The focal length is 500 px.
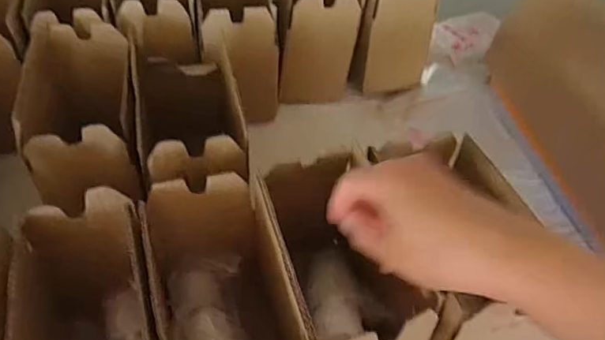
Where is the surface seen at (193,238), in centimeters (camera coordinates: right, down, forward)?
(-9.6, 6.0, 43.2)

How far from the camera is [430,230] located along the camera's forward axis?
0.257 metres

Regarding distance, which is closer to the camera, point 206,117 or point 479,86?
point 206,117

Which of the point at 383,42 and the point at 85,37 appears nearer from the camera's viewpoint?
the point at 85,37

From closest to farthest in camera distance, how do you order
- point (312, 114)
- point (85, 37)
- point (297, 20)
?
point (85, 37)
point (297, 20)
point (312, 114)

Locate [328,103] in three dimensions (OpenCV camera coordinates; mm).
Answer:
(39, -103, 780)

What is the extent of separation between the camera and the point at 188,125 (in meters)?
0.689

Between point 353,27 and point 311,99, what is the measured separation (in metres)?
0.131

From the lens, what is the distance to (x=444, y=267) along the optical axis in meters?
0.254

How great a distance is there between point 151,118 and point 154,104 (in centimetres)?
1.9

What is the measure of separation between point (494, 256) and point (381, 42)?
519mm

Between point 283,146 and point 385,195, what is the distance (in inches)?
15.81

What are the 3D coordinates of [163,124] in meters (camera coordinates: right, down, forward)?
(-0.190, -0.062, 0.675)

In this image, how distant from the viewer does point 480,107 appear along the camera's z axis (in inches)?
30.19

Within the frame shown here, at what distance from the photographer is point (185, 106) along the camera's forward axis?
2.234ft

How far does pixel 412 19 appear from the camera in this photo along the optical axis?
70.5cm

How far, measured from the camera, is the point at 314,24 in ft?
2.207

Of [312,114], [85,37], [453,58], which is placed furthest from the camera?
[453,58]

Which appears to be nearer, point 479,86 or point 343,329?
point 343,329

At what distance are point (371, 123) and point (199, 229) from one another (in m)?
0.378

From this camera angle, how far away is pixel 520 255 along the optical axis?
0.791 ft

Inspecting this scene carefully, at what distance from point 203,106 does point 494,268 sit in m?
0.519

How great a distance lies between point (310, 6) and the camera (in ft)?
2.149
